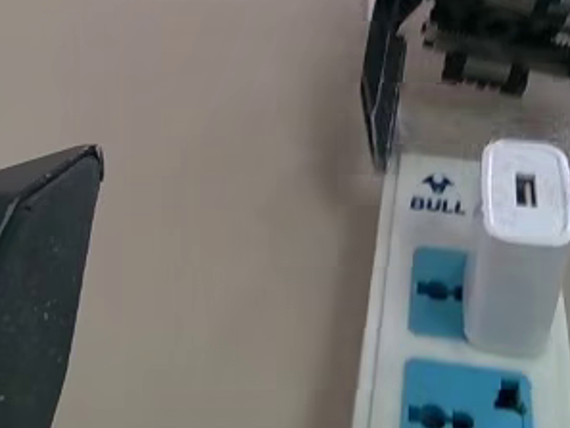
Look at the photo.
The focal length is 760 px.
Query: Does the white charger at (521, 267) fit in 10mm of space side to side? True or false?
Result: false
Query: How long is the white charger at (521, 267) in reality (mm)? Just the number.
Result: 61
